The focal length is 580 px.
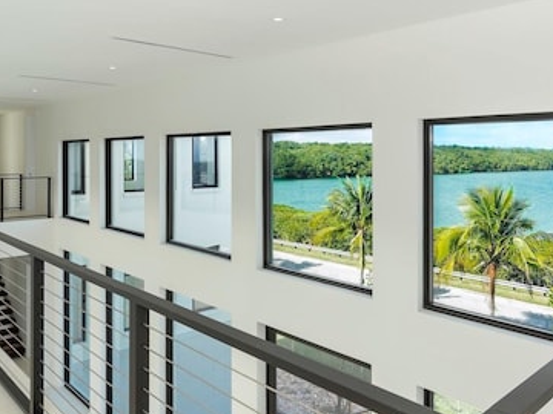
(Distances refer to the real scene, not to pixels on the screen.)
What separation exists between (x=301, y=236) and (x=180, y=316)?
4225 millimetres

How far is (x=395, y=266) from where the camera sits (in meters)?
4.56

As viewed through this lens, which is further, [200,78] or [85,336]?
[85,336]

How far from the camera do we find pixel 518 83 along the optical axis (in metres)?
3.77

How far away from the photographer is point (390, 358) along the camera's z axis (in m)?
4.57

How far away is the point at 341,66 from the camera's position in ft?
16.3

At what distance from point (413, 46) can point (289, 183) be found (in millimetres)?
2006

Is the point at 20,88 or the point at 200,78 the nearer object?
the point at 200,78

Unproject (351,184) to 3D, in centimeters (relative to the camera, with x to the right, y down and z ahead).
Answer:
(68, -20, 524)

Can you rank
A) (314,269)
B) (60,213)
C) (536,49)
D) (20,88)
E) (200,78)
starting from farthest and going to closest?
(60,213)
(20,88)
(200,78)
(314,269)
(536,49)

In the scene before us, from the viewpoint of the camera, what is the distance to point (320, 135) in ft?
17.9

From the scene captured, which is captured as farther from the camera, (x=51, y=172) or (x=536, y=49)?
(x=51, y=172)

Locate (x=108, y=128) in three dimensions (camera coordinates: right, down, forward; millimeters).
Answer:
(-2522, -1182, 8715)

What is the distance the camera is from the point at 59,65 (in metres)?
6.31

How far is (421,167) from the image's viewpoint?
443 centimetres

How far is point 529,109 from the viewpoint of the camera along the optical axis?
373cm

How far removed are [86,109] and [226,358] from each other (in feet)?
16.5

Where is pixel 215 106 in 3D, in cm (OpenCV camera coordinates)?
(-67, -111, 645)

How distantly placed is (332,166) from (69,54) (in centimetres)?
279

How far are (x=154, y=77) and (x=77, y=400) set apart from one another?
16.1ft

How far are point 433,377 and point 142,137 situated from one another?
5310mm

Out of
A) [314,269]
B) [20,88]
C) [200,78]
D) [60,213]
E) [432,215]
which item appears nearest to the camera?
[432,215]

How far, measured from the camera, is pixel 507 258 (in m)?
4.23
